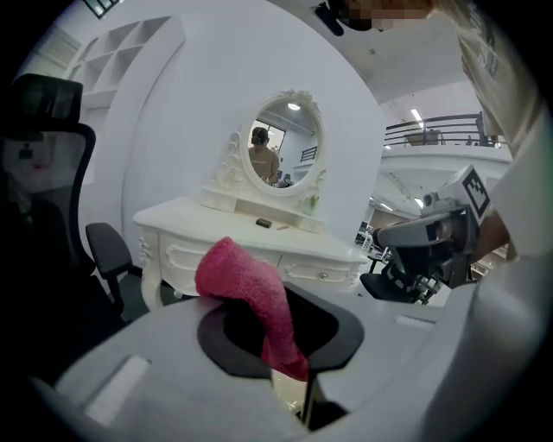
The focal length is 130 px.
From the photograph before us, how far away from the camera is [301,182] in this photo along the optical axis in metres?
0.847

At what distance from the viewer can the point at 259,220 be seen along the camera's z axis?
0.604m

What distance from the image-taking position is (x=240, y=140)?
0.657m

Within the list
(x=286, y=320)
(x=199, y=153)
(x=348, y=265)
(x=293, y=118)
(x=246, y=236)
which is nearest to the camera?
(x=286, y=320)

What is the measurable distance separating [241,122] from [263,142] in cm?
18.3

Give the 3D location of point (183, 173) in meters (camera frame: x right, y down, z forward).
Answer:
(-0.549, -0.273, 0.661)

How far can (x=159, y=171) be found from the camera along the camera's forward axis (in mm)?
618

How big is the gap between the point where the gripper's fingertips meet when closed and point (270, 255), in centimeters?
34.0

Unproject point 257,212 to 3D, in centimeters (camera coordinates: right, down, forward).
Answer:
(-10.2, -3.2, 71.2)

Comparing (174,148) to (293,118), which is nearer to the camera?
(174,148)

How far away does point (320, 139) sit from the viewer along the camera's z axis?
0.800 m

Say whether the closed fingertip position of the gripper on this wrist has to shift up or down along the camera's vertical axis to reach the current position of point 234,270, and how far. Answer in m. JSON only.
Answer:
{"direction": "up", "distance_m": 0.024}

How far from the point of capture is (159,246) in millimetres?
316

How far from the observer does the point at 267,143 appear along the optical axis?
76.2 cm

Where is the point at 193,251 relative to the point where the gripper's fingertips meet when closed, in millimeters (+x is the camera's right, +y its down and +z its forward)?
(-249, 45, 233)

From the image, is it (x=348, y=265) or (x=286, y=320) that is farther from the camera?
(x=348, y=265)

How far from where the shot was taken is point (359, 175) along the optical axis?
3.192 feet

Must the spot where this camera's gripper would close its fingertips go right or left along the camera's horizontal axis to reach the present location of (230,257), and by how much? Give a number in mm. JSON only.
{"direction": "left", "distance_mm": 35}

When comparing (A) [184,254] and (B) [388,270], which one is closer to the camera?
(A) [184,254]

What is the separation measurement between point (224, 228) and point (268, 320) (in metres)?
0.415

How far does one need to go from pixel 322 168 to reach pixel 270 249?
70.9 centimetres

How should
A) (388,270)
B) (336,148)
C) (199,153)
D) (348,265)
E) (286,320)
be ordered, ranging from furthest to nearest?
1. (388,270)
2. (336,148)
3. (199,153)
4. (348,265)
5. (286,320)

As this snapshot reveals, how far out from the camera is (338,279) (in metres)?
0.551

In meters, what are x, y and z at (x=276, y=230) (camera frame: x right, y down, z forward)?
(0.007, 0.054, 0.612)

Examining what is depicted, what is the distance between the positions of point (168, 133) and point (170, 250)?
74.3 centimetres

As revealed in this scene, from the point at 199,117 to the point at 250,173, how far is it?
47.9 cm

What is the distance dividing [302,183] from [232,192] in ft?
1.489
